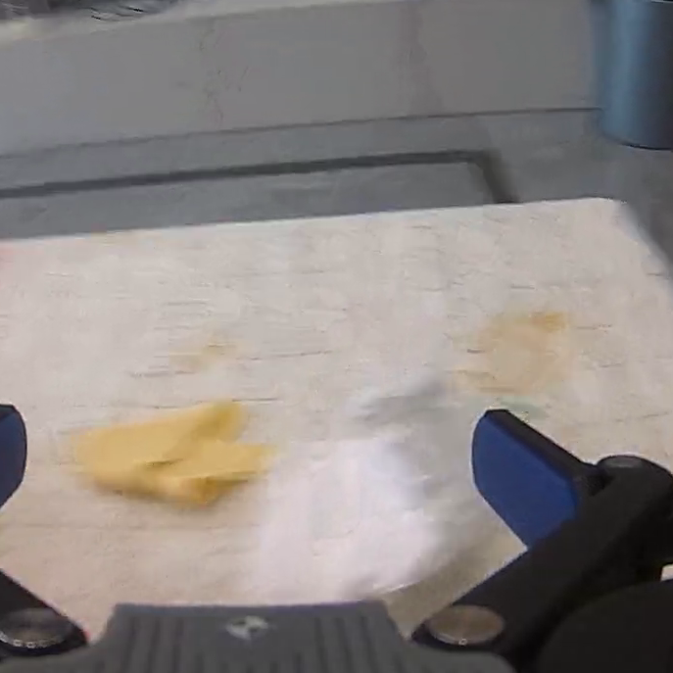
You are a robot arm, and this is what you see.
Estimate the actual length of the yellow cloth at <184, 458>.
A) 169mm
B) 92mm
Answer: B
